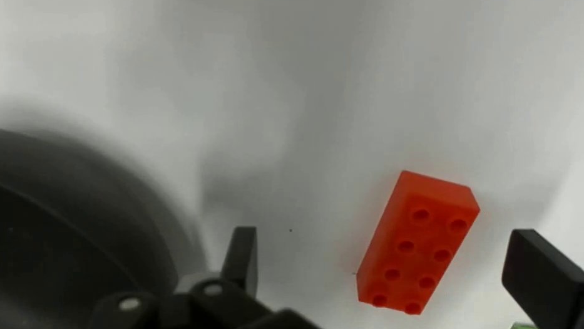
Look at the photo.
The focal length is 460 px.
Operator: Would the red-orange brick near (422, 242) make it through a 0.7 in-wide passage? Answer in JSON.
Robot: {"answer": false}
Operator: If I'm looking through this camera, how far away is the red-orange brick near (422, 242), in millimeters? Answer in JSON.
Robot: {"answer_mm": 194}
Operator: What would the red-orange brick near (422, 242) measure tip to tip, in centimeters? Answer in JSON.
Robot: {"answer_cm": 6.4}
